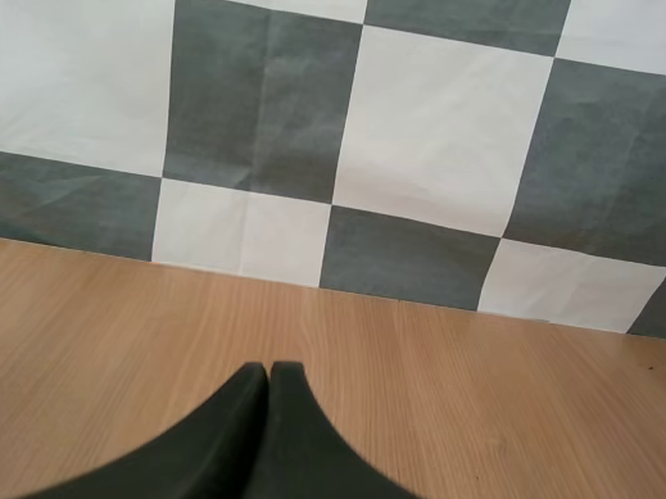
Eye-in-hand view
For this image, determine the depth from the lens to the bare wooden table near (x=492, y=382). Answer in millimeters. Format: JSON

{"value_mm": 391}

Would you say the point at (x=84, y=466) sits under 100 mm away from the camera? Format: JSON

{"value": false}

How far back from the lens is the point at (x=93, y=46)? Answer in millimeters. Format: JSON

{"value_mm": 414}

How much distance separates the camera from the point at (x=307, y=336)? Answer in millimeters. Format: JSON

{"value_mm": 401}

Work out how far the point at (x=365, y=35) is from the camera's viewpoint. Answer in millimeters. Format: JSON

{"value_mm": 408}

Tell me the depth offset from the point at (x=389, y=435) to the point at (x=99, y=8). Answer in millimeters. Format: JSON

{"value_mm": 83}

